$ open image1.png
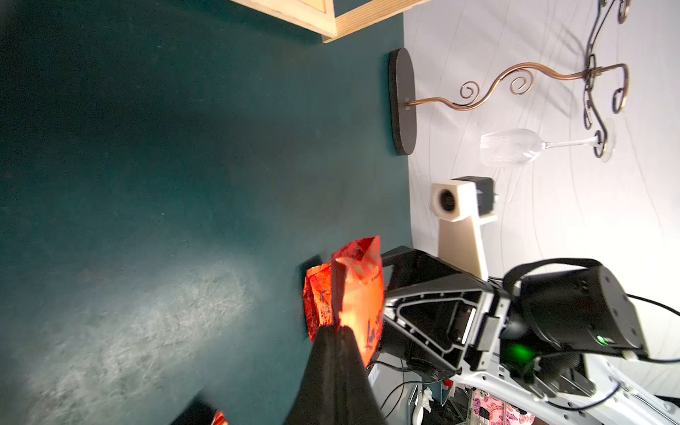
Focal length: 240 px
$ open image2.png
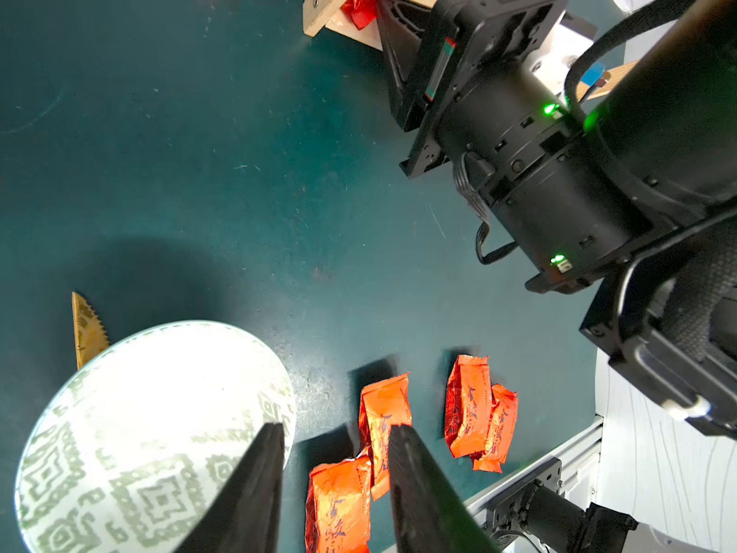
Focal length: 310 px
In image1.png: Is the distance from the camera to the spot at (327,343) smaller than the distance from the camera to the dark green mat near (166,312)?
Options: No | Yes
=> Yes
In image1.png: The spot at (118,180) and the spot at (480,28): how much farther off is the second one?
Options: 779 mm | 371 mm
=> 371 mm
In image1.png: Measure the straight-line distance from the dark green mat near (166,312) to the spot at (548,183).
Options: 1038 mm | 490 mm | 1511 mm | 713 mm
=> 713 mm
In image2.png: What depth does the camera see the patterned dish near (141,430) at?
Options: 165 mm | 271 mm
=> 165 mm
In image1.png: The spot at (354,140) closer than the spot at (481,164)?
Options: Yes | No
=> Yes
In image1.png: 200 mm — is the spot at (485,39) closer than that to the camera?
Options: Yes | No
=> No
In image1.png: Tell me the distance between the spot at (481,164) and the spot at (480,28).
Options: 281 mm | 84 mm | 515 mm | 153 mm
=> 281 mm
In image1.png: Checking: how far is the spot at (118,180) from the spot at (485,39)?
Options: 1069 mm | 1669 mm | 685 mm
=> 685 mm
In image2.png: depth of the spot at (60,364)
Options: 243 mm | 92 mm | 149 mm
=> 149 mm
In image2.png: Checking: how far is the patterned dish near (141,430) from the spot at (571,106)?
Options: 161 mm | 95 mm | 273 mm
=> 273 mm
